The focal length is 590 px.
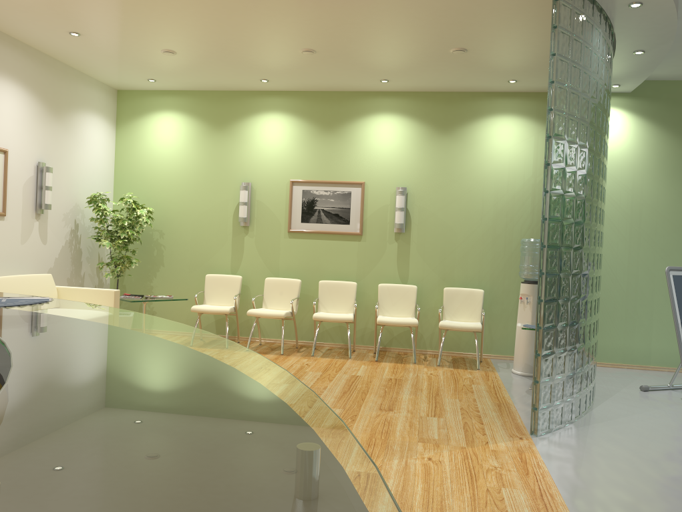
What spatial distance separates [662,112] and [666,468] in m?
4.88

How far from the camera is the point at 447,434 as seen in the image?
14.1 feet

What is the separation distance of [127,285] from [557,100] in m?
6.17

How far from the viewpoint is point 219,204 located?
8006mm

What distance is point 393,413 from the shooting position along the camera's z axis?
4.80 m

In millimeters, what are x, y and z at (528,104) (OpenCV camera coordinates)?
(2336, -1883, 7374)

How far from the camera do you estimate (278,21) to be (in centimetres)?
540

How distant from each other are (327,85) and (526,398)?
442cm

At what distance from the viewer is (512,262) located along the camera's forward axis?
24.4ft

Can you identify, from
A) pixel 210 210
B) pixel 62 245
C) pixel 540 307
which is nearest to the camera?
pixel 540 307

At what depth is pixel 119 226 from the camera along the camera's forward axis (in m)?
7.49

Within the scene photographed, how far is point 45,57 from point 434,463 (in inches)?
239

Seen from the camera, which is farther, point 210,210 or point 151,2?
point 210,210

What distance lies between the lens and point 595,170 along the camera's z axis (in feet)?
16.2

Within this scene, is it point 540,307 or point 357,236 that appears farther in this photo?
point 357,236

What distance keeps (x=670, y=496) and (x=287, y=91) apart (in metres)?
6.27

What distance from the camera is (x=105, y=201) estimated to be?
24.7ft

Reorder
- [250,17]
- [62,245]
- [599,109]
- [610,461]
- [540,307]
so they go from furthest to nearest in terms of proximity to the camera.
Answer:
[62,245] > [250,17] > [599,109] > [540,307] > [610,461]

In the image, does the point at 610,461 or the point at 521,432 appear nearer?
the point at 610,461

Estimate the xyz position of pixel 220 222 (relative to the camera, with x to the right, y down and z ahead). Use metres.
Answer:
(-1.62, -0.46, 8.00)

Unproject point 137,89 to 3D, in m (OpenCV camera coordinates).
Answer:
(-2.80, -2.29, 8.16)

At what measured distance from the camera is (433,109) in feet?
24.8

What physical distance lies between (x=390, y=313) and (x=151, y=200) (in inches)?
143
